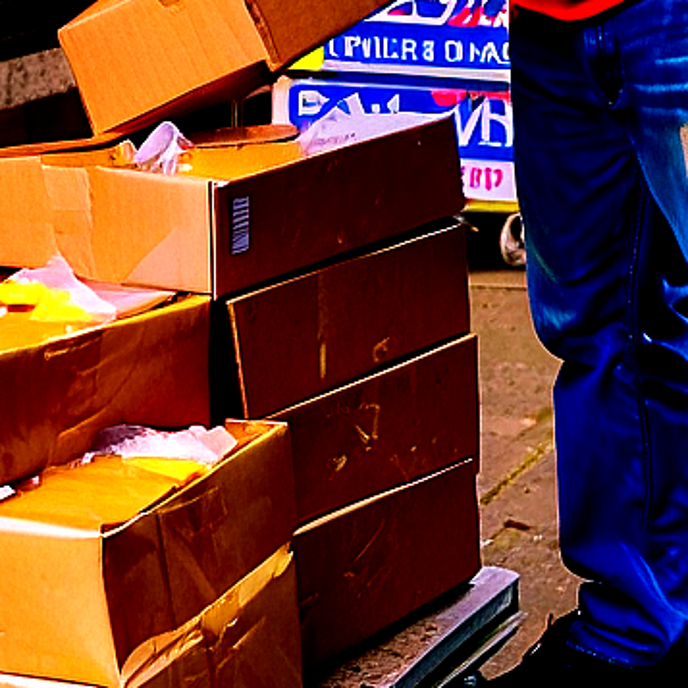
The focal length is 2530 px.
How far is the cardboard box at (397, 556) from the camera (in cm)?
340.8
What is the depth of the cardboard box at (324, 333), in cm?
329.3
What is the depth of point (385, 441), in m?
3.40
